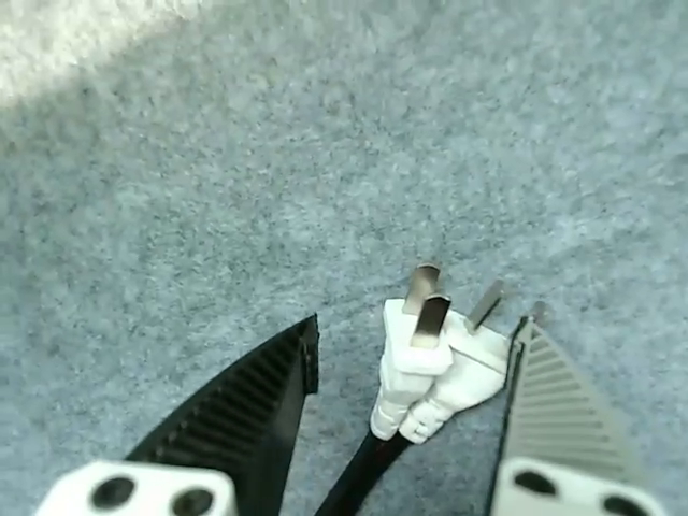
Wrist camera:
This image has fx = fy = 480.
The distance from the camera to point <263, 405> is 9.7 centimeters.
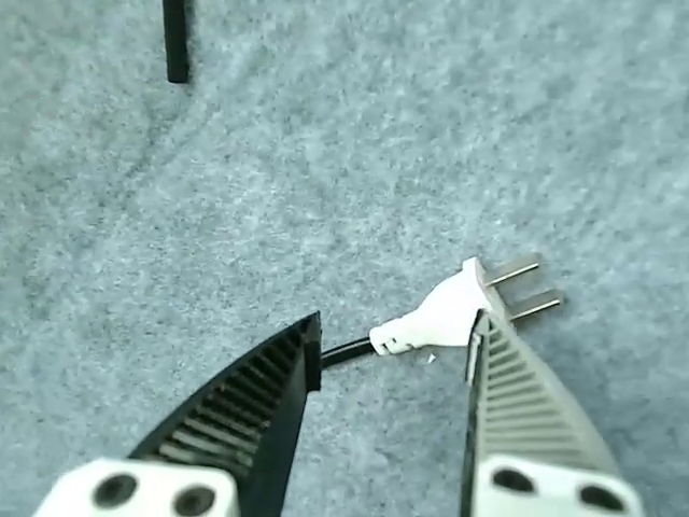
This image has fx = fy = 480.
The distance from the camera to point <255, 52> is 12.4 centimeters.
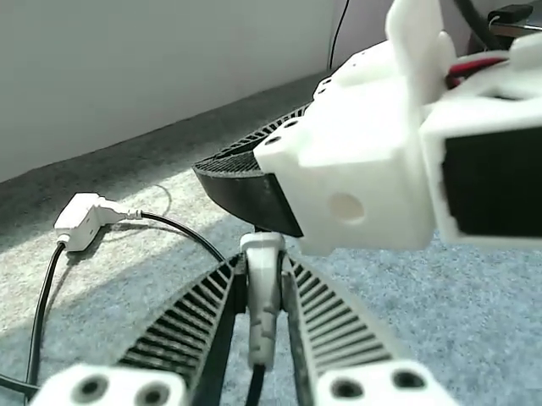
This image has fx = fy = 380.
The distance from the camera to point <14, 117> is 38.6 centimeters.
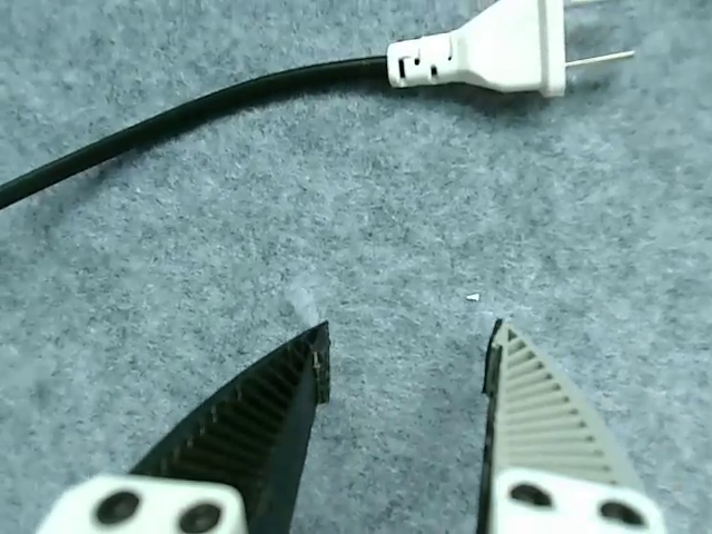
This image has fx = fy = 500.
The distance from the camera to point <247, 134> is 13.1 centimeters.
